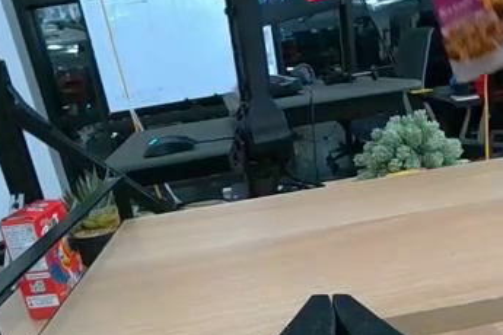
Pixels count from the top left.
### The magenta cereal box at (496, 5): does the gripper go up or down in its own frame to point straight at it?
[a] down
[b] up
b

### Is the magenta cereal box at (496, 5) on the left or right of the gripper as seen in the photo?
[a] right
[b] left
a

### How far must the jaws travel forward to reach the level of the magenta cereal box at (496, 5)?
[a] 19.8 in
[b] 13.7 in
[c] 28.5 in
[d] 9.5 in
d

